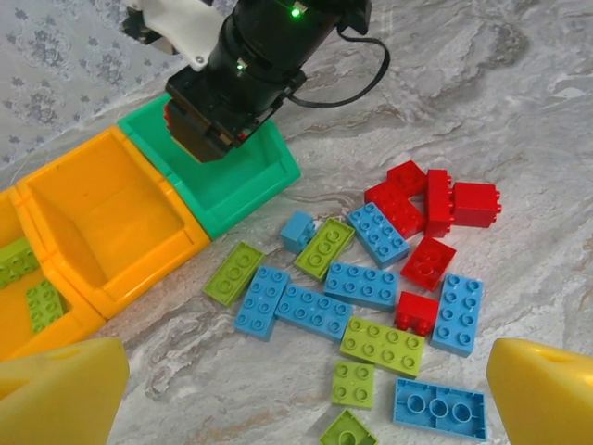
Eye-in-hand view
In the camera view, which side of the legos, right or left, faces away from the gripper?

right

To bring the legos and the gripper together by moving only the gripper, which way should it go in the camera view: right or left?

right

